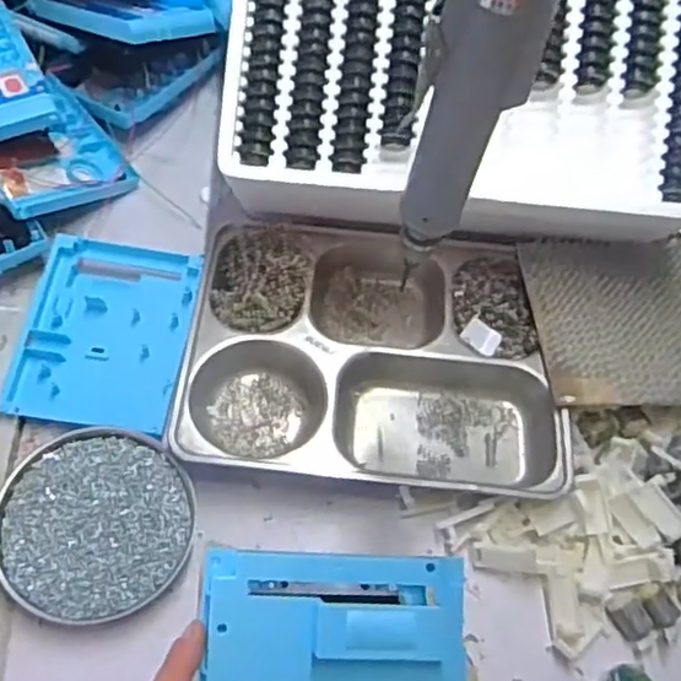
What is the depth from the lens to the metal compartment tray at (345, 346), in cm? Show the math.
Opposite edges: (179, 375), (568, 415)
True span across the line of sight: about 29.8 cm
Span in pixels = sqrt((568 - 179)^2 + (415 - 375)^2) = 391 px
Focal length: about 750 px
Distance = focal length * true span / span in pixels = 750 * 29.8 / 391 = 57.2 cm
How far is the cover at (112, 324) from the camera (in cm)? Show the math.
Opposite edges: (114, 243), (78, 427)
True span across the line of sight: about 14.7 cm
Span in pixels = sqrt((114 - 78)^2 + (427 - 243)^2) = 187 px
Distance = focal length * true span / span in pixels = 750 * 14.7 / 187 = 59.0 cm
